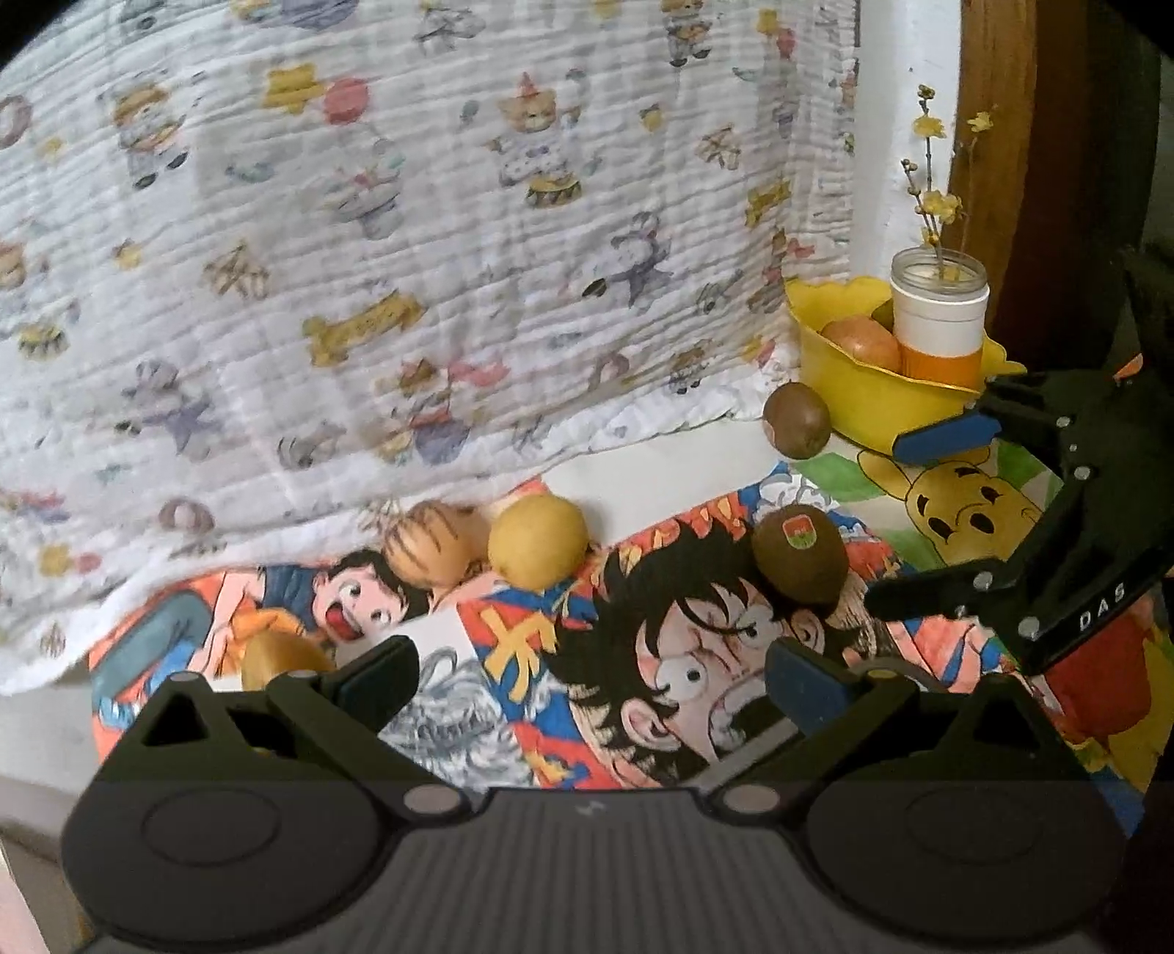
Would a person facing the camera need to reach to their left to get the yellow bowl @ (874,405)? yes
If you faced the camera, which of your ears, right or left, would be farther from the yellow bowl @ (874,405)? right
